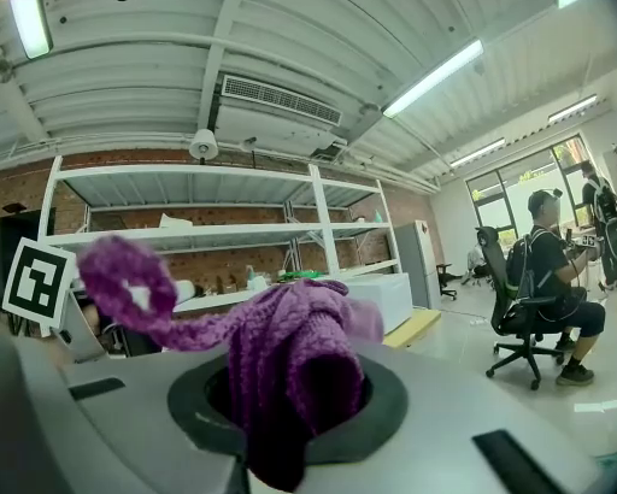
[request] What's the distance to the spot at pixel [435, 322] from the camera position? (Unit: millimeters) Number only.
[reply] 874
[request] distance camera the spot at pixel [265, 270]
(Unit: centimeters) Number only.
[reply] 181.9
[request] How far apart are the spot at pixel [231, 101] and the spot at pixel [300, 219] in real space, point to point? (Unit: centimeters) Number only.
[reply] 144.8
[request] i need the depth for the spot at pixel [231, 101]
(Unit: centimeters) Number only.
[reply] 127.6
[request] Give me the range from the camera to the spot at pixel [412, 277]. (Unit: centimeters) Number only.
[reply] 266.8
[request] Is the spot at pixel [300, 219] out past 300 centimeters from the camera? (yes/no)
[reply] No.
